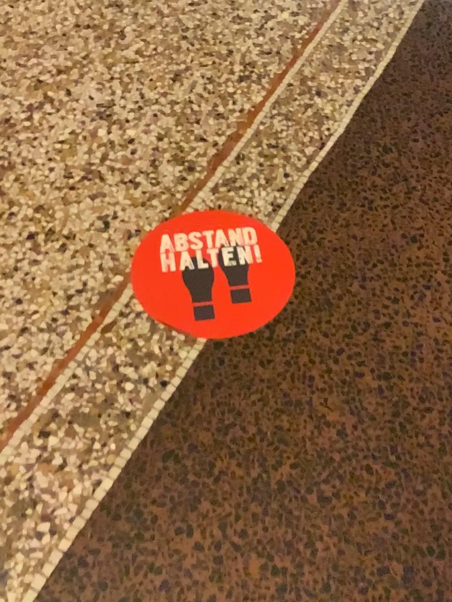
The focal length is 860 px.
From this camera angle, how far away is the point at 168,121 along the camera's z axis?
1803 mm

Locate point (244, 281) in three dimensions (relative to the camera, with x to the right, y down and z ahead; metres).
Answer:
(0.03, -0.03, 1.54)

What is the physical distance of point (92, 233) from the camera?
1.61 m

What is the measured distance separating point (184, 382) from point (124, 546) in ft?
0.94

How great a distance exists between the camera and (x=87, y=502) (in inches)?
50.9

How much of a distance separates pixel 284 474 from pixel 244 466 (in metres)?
0.06

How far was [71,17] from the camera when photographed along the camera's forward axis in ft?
6.64

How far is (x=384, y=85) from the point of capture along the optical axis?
188cm

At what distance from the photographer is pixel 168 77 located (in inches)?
74.4

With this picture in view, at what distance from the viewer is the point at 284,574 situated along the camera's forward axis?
4.03 feet

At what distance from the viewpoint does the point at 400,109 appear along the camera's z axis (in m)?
1.83

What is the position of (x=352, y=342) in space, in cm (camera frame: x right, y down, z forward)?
(22, 7, 146)

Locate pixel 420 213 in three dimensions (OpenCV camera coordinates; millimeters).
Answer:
(378, -169, 1642)

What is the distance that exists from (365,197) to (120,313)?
1.76 ft

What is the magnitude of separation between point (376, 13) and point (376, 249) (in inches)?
30.5

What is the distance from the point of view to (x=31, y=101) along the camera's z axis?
6.01 feet
